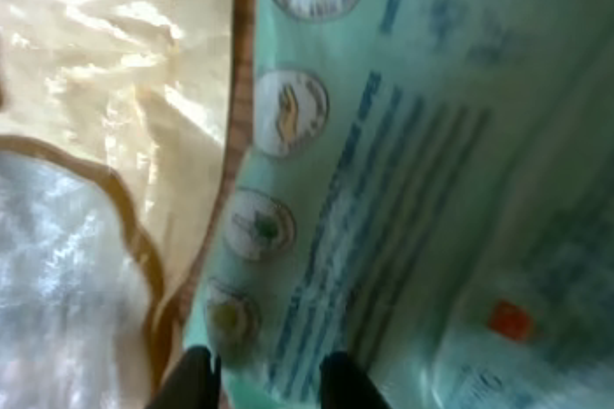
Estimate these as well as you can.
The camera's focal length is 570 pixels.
left/right distance from the fingertips to the teal packet Right 3.2 centimeters.
How much higher or lower than the tool line is the teal packet, as seen by the wrist camera? Up 4.3 centimeters.
